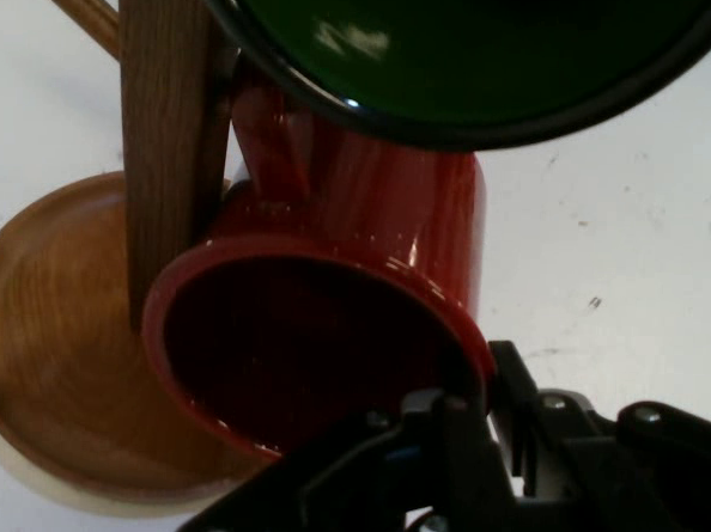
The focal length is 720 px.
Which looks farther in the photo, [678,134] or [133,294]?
[678,134]

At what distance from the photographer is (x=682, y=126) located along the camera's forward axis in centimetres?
45.3

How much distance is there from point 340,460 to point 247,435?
0.286 ft

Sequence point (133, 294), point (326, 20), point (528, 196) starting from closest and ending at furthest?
point (326, 20)
point (133, 294)
point (528, 196)

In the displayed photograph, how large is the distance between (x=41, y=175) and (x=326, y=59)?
0.253m

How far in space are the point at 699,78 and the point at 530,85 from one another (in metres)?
0.422

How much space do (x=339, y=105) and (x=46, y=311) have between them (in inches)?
7.74

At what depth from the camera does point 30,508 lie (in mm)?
256

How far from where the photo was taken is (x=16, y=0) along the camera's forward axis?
0.400 meters

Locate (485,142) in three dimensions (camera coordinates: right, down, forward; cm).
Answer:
(2.3, -2.2, 12.7)

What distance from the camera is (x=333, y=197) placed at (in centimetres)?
16.5

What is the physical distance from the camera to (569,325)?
34.8cm

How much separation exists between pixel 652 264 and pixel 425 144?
291 mm

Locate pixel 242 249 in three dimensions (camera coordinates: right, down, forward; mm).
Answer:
(-25, -4, 161)

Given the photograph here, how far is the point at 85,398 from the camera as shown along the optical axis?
0.267m

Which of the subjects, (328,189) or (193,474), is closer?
(328,189)

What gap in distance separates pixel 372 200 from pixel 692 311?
0.263 meters

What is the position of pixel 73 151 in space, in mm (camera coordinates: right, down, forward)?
(-135, -55, 348)

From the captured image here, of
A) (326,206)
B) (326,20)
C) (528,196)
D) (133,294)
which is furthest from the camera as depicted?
(528,196)

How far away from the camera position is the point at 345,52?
0.127 meters

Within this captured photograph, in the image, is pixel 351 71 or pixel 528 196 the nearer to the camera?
pixel 351 71

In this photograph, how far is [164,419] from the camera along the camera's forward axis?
27.1 centimetres

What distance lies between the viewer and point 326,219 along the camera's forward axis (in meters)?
0.160
